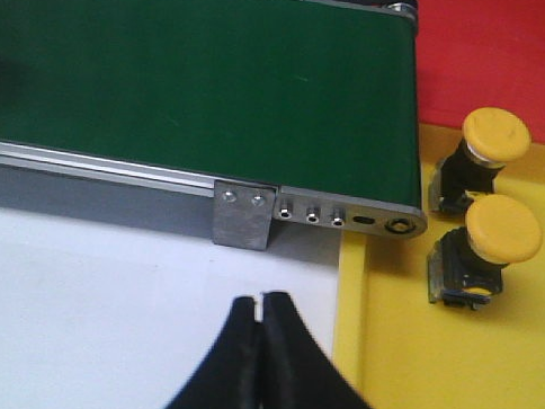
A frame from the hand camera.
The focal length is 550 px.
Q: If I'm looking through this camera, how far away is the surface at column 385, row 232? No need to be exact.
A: 0.30 m
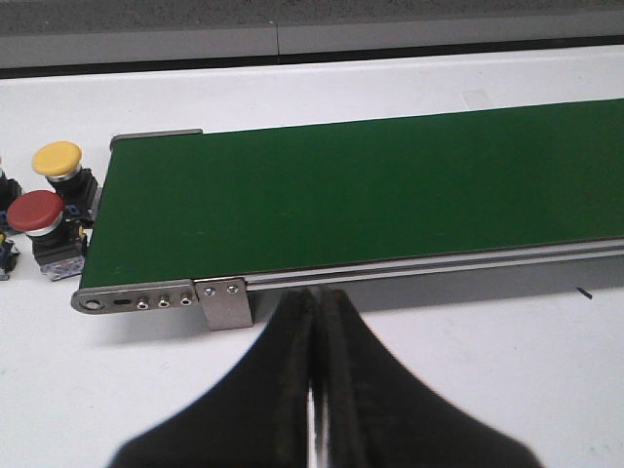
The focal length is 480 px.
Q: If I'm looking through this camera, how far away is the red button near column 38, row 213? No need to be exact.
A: 0.36 m
